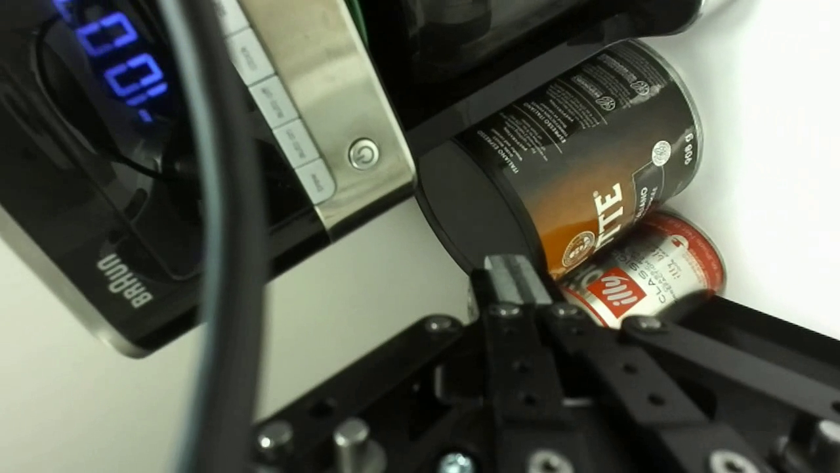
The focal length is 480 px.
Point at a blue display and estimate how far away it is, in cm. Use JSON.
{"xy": [121, 54], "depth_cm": 15.0}
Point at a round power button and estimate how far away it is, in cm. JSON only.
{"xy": [363, 153], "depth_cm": 18.7}
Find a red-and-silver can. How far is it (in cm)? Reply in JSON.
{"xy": [660, 270], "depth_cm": 37.2}
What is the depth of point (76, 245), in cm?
15.9
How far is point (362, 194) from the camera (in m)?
0.19
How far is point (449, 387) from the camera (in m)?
0.12
